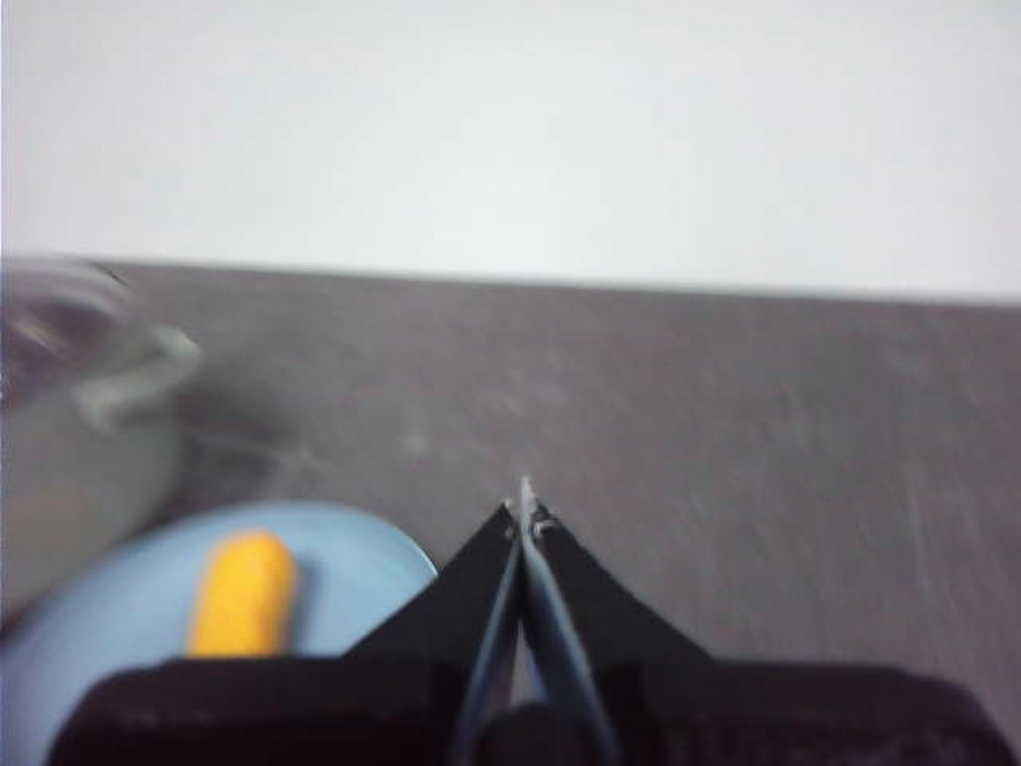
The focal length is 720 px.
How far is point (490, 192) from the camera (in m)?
0.748
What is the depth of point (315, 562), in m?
0.402
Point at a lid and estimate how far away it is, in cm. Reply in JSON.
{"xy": [66, 310], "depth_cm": 45.4}
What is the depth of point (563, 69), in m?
0.671
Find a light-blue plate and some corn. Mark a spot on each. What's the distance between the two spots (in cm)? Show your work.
Light-blue plate: pixel (122, 615), depth ~ 36.5 cm
Corn: pixel (249, 583), depth ~ 34.3 cm
Offset across the image ~ 7.6 cm
Depth offset = 36.5 - 34.3 = 2.2 cm
Straight-line distance = sqrt(offset across the image**2 + depth offset**2) = sqrt(7.6**2 + 2.2**2) = 7.9 cm
